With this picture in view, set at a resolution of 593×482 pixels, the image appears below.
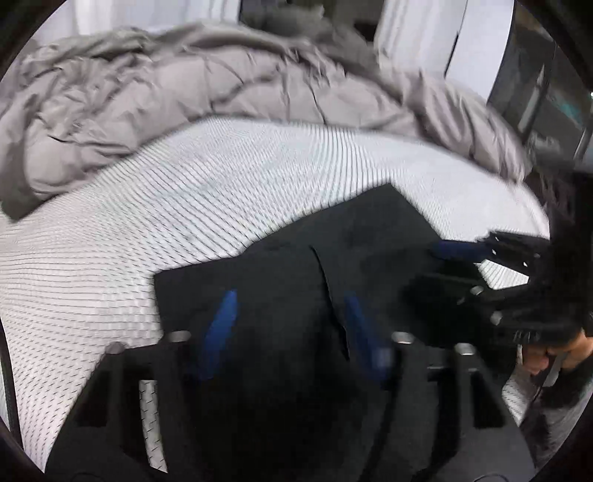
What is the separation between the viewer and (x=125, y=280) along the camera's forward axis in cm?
17.2

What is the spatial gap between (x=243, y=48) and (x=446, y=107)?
49.5 centimetres

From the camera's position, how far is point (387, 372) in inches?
2.76

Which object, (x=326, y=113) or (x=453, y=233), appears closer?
(x=453, y=233)

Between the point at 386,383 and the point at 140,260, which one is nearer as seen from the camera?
the point at 386,383

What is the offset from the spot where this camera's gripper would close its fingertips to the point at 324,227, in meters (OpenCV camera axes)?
(0.035, -0.046, 0.100)

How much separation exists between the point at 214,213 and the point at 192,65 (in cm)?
37.9

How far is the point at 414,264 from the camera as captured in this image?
0.203 m

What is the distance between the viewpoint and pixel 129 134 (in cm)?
29.1

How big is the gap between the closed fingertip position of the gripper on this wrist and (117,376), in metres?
0.100

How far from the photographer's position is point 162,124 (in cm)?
32.9

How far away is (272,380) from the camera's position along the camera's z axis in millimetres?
136

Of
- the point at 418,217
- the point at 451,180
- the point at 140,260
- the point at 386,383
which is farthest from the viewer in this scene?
the point at 451,180

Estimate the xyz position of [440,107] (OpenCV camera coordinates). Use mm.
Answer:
(360, -312, 390)

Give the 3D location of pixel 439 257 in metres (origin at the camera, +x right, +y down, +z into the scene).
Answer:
(0.162, 0.021, 0.209)

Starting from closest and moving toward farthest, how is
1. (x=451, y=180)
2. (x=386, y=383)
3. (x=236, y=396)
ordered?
(x=386, y=383), (x=236, y=396), (x=451, y=180)

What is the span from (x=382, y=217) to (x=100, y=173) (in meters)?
0.423

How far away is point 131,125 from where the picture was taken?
29.2cm

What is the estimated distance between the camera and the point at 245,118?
0.417 metres

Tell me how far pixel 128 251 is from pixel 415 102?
61.1 centimetres

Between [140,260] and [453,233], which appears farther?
[453,233]

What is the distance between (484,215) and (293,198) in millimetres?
387

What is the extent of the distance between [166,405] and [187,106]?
45.4 cm

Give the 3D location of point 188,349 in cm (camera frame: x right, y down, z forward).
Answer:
(-4.0, 4.4, 7.7)

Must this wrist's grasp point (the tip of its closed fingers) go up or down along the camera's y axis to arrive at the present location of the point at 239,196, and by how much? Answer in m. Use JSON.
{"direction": "up", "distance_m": 0.085}

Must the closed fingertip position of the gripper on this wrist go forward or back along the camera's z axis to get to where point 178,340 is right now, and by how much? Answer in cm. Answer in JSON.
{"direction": "back", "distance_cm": 5.0}

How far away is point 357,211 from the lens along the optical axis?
0.253 meters
